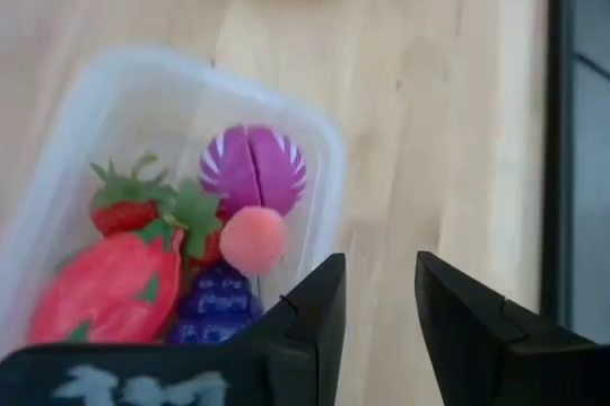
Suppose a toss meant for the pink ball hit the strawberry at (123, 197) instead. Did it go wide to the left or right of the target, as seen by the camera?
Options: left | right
left
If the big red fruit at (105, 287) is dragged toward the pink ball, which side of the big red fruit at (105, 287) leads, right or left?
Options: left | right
right
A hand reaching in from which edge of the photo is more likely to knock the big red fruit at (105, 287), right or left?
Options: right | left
left
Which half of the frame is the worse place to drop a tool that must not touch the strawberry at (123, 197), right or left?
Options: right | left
left
